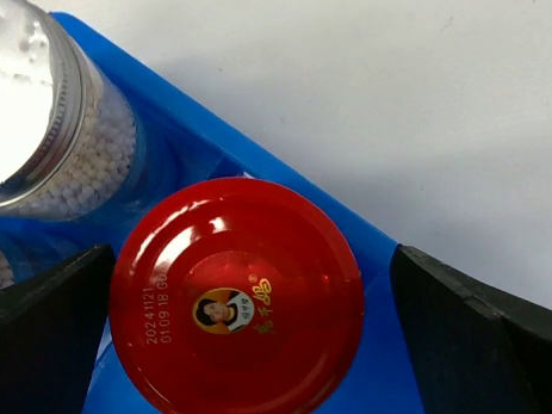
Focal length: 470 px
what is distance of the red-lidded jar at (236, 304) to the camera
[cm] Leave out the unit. 11.9
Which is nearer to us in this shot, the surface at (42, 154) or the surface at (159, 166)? surface at (42, 154)
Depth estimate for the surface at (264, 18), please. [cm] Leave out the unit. 26.8
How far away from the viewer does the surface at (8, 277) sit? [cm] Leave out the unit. 16.0
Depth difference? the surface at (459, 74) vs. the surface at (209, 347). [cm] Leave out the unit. 15.2
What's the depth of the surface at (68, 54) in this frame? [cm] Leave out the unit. 11.3
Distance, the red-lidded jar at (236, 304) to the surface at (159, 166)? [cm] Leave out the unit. 10.6
